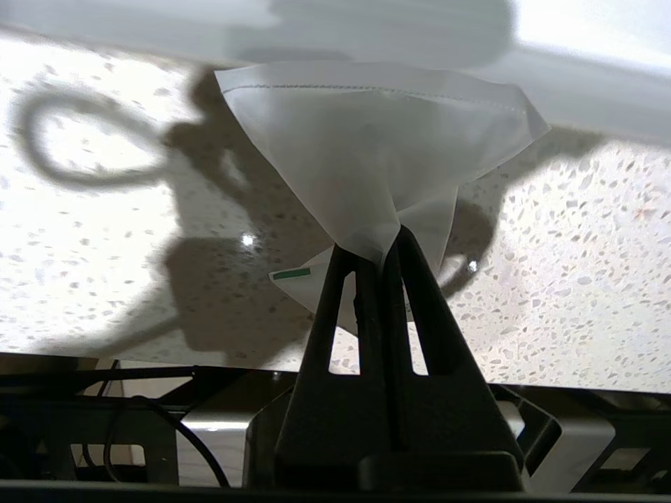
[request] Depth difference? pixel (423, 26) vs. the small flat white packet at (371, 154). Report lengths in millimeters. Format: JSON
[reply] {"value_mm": 33}
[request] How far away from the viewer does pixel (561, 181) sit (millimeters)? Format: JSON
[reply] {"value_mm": 166}
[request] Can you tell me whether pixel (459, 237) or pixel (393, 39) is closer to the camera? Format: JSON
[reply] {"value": "pixel (393, 39)"}
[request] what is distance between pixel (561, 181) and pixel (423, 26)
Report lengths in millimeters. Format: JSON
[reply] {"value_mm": 74}
